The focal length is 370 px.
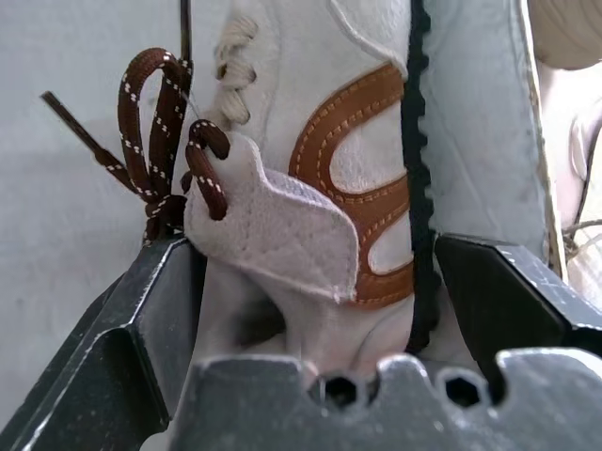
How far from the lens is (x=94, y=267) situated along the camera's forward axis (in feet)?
0.36

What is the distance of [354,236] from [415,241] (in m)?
0.03

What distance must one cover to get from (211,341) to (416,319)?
0.06 meters

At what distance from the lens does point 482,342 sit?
0.264 ft

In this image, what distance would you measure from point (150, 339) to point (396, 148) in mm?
69

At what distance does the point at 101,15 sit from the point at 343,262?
10.3cm

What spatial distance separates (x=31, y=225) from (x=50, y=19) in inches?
2.40

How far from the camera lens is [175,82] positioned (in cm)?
8.5

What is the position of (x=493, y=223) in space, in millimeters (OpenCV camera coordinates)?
(56, -1, 104)

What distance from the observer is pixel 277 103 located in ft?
0.30

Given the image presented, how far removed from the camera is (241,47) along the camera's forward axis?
0.09 m

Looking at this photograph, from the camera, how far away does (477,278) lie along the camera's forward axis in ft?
0.27

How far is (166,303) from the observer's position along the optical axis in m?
0.07

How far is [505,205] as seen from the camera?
102 millimetres

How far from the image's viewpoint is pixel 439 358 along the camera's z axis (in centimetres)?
10.0

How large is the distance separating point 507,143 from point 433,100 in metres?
0.02

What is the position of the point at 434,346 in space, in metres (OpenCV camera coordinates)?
(0.038, 0.034, 0.102)

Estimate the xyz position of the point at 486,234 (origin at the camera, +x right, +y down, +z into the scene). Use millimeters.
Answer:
(54, 3, 105)
